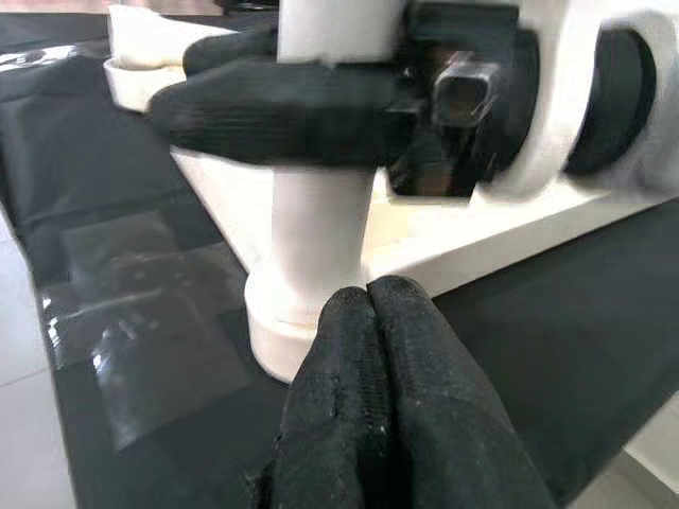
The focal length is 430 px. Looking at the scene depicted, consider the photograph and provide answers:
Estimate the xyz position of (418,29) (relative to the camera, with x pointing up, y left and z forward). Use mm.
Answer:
(45, -14, 84)

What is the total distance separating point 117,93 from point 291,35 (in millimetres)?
325

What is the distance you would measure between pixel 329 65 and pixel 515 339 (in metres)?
0.167

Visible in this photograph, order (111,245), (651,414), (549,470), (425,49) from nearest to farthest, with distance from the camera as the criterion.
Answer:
(425,49)
(549,470)
(651,414)
(111,245)

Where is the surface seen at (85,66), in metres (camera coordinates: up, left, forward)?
(0.189, 0.257, 0.412)

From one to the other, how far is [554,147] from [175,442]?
14.9 centimetres

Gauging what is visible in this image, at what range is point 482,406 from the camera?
5.8 centimetres

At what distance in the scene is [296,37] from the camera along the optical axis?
0.306 ft

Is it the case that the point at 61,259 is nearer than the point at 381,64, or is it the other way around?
the point at 381,64

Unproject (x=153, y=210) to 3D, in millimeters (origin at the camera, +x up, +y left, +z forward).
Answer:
(29, 115, 253)

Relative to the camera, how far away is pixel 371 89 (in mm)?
83

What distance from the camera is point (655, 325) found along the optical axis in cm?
23.1

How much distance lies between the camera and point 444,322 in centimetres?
7.5

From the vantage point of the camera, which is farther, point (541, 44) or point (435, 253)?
point (435, 253)

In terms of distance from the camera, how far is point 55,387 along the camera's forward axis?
0.527ft

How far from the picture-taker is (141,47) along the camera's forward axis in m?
0.340

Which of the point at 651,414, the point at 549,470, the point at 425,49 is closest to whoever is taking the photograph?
the point at 425,49

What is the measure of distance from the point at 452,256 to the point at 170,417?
132 millimetres

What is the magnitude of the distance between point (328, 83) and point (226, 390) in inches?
5.06

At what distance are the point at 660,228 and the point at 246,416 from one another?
325mm

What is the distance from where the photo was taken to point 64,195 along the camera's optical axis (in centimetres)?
25.4

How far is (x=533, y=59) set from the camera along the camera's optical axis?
8.5 centimetres

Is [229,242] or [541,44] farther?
[229,242]
